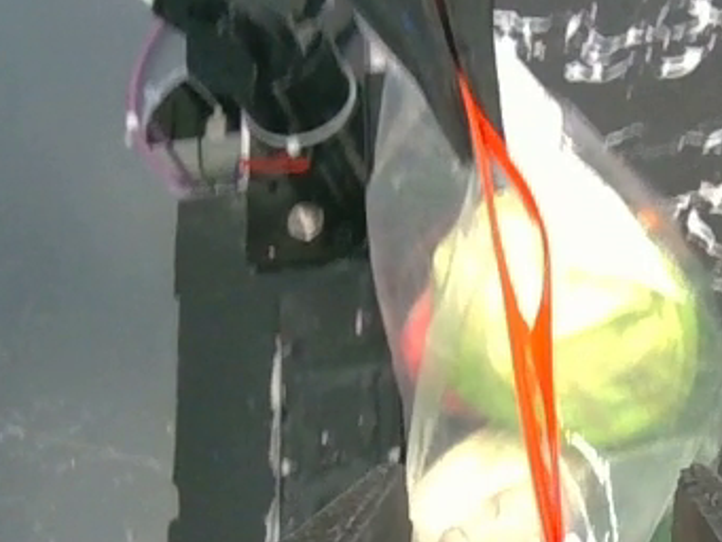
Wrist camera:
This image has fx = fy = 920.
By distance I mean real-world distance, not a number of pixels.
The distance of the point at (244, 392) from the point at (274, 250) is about 3.2 in.
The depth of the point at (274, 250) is 20.7 in.
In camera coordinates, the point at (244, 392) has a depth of 19.5 in.
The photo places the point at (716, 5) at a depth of 20.5 in.
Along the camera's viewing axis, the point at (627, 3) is 21.2 in out.
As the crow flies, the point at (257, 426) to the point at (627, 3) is 12.7 in.
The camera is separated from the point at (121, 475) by 19.4 in.
